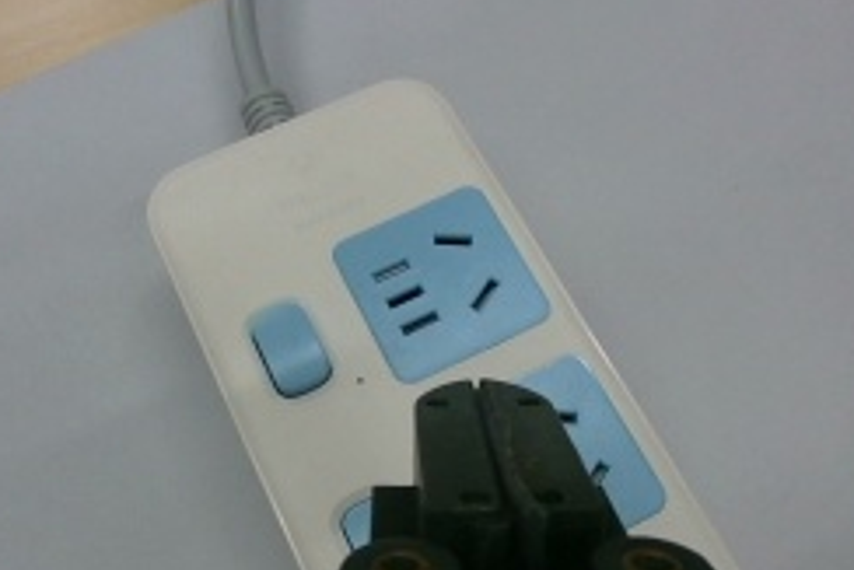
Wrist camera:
Quick one: is the blue socket at pixel (442, 288) under 0.01 m wide? Return a boolean. -> false
At what distance from the camera does the blue rocker switch at pixel (288, 347) appear? -> 0.146 m
I need the width of the blue rocker switch at pixel (288, 347). -> 0.012 m
Depth of the strip at pixel (348, 183) from the viewer? -> 0.160 m
